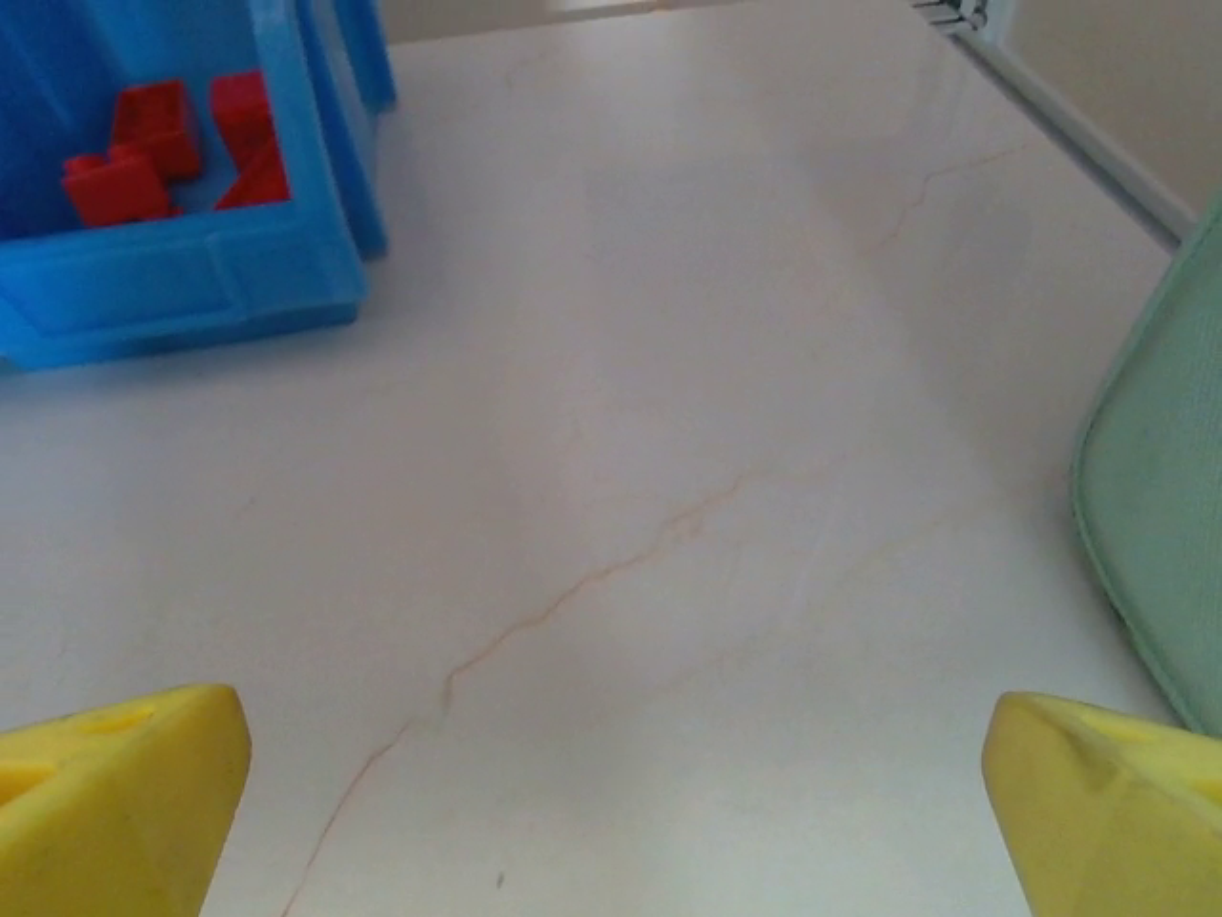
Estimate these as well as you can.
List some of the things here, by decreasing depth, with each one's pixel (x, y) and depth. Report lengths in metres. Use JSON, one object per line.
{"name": "red toy brick", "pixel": [155, 119], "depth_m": 0.350}
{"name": "red toy brick", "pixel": [239, 106], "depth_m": 0.331}
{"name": "red toy brick", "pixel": [264, 178], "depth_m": 0.308}
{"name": "red toy brick", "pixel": [126, 188], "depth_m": 0.288}
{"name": "blue plastic bin", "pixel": [69, 295], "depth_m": 0.239}
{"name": "light green fabric object", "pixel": [1148, 470], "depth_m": 0.178}

